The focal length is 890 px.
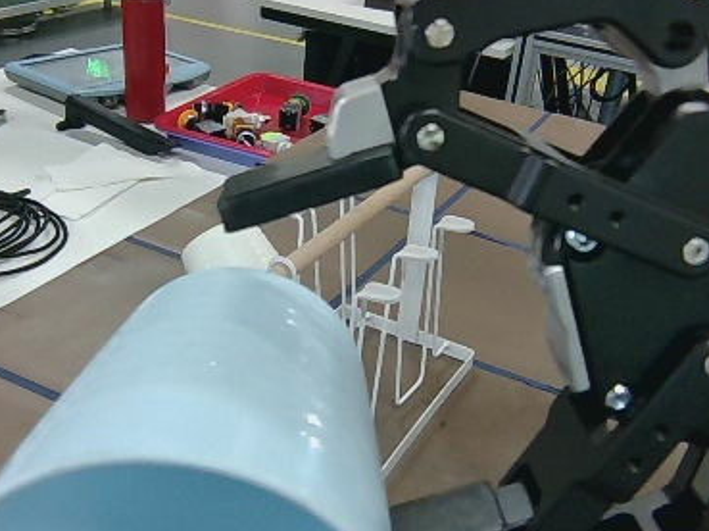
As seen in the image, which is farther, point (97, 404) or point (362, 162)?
point (362, 162)

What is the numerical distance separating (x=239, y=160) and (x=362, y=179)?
1.108m

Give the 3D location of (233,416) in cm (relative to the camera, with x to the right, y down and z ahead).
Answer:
(-1.9, 2.4, 13.9)

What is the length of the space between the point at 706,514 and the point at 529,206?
0.092m

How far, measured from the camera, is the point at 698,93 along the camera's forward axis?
0.181 m

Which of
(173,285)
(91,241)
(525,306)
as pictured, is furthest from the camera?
(91,241)

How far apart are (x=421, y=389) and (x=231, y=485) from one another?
0.562 metres

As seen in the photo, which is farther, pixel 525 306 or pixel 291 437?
pixel 525 306

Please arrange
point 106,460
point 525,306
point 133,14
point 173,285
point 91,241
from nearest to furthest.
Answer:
point 106,460
point 173,285
point 525,306
point 91,241
point 133,14

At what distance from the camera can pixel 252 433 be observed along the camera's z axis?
136 mm

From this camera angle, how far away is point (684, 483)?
0.719 ft

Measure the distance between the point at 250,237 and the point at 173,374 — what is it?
0.454 meters

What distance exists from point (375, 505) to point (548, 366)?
0.664 m

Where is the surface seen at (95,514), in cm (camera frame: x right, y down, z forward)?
(-4.9, 4.7, 16.5)

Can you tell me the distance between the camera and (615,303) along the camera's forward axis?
18.9 cm

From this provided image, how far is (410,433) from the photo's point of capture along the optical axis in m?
0.679

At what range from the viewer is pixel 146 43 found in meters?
1.352

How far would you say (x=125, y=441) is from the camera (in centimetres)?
12.9

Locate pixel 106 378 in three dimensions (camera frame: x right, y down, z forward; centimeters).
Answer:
(-4.3, 2.0, 15.4)

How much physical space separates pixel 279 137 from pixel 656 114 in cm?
114.9

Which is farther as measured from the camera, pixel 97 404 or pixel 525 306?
pixel 525 306

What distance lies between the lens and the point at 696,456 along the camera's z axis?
21.8 cm

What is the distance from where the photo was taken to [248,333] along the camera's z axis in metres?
0.175
